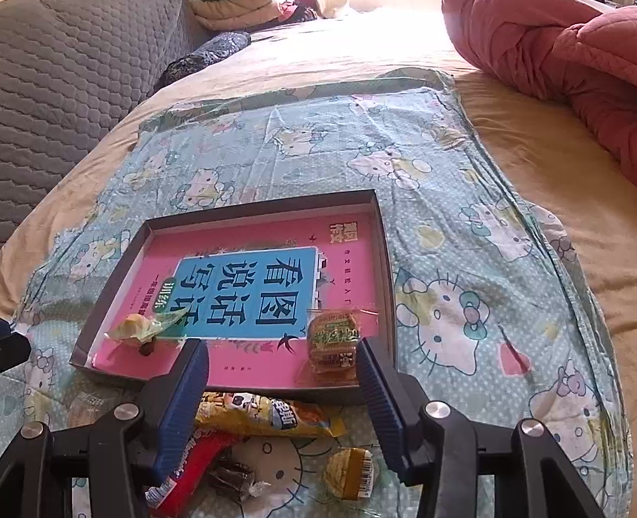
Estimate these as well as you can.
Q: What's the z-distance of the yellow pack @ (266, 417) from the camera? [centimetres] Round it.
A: about 21 cm
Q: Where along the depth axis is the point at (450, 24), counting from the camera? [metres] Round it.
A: about 0.62 m
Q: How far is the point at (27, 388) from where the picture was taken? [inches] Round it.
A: about 11 in
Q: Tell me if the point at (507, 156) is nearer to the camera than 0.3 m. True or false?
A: false
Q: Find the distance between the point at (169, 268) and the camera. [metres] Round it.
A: about 0.38 m
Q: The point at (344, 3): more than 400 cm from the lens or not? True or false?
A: false
